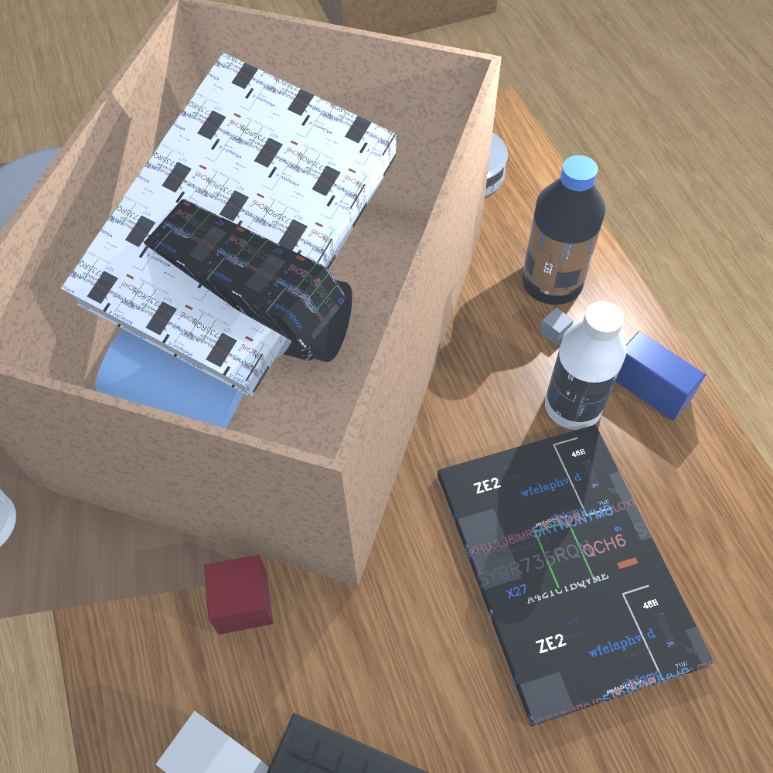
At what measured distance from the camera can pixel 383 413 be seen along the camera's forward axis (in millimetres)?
593

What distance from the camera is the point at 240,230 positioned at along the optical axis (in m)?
0.599

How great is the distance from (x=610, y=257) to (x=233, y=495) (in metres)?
0.483

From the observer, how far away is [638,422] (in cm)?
76.6

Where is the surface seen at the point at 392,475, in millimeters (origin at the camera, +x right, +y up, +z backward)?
(5, -76, -716)

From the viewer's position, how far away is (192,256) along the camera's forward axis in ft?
1.980

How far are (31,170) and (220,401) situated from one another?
1.370ft

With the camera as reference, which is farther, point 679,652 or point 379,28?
point 379,28

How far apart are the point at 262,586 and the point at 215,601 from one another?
37 mm

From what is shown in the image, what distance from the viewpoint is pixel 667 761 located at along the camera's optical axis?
61.9cm

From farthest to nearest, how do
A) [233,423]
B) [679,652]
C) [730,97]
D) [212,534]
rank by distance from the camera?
[730,97] > [233,423] > [212,534] > [679,652]

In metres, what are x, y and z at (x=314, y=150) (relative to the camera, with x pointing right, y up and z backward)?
(-0.056, 0.183, -0.650)

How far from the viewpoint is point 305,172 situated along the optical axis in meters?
0.644

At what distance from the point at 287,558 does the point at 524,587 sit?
19.4 cm

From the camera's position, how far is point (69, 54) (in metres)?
1.984

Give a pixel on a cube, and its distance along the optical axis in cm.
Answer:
(555, 325), 79.8 cm

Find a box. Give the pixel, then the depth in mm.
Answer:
(250, 271), 575 mm

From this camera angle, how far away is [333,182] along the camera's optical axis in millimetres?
642

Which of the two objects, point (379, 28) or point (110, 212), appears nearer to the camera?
point (110, 212)
